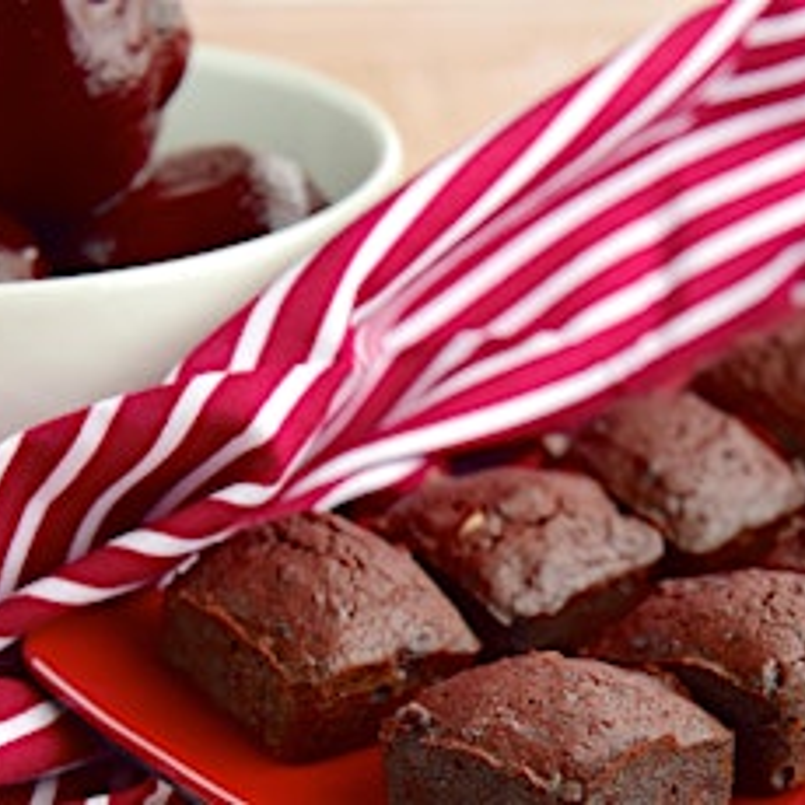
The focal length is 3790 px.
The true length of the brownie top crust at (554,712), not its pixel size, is five centimetres.
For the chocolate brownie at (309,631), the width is five centimetres.
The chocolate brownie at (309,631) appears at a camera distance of sixty-four centimetres.
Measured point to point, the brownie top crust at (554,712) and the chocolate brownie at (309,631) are five centimetres apart.
